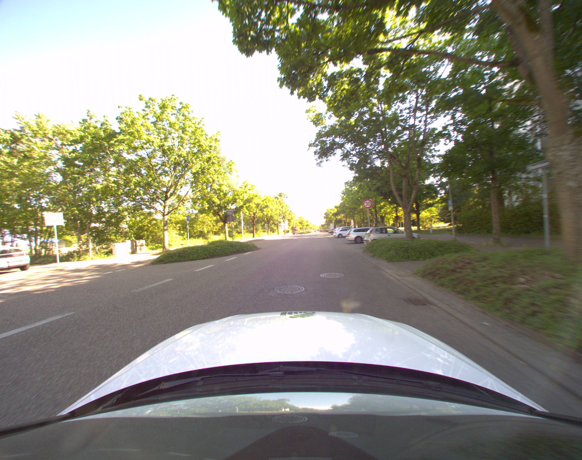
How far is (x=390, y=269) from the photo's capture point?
764 cm

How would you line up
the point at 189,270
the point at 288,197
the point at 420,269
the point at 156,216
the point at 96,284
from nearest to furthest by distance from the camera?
the point at 420,269
the point at 96,284
the point at 189,270
the point at 156,216
the point at 288,197

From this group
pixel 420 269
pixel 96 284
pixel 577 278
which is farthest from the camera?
pixel 96 284

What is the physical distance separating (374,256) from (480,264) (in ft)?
20.8

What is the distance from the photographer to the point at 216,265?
407 inches

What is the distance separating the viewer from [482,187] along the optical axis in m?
17.0

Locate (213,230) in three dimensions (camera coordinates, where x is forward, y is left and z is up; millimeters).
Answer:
(34199, 12839, -336)

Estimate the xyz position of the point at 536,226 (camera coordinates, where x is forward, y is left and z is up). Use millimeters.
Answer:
(13449, -14925, 120)

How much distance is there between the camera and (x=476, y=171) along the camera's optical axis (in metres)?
10.4

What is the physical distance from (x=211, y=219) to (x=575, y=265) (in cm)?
3677

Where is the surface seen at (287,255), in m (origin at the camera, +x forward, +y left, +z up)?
(12.95, 0.48, -1.59)

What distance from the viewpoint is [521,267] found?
4038 millimetres

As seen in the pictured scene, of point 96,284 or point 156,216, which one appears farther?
point 156,216

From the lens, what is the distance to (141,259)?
14547 millimetres

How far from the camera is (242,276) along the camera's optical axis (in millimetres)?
7460

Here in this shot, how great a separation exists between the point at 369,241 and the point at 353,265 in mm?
4930

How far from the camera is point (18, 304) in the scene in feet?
18.3

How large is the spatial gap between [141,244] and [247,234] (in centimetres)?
2717

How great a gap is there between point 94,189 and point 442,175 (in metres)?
22.8

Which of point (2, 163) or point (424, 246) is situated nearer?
point (424, 246)

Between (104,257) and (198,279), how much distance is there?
43.3ft

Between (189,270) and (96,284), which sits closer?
(96,284)

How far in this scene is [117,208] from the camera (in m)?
16.6
